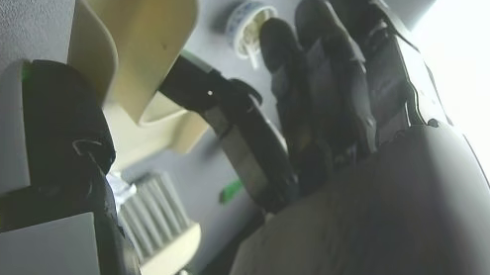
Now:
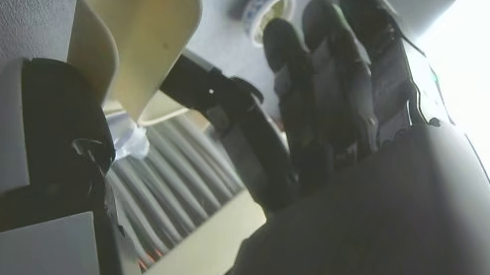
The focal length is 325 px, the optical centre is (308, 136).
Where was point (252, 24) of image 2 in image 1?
[235, 37]
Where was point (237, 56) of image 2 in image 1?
[225, 68]
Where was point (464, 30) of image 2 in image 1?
[452, 25]
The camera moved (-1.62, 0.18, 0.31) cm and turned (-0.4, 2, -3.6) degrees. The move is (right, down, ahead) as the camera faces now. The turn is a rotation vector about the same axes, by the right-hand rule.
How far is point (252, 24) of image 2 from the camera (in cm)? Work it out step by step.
Match in image 1: (235, 37)
Lens distortion: small
Corrected for the turn = (235, 37) rotated by (0.4, -2, 3.6) degrees = (229, 29)
Shift in x = 229 - 252 = -23 px
Pixels from centre = 229 - 308 = -79 px
Depth = (focal length · move right - pixels from centre · move ahead) / shift = (325 · (-1.62) - (-79) · 0.31) / (-23) = (-526.5 - (-24.49)) / (-23) = -502.01 / (-23) = 21.8 cm
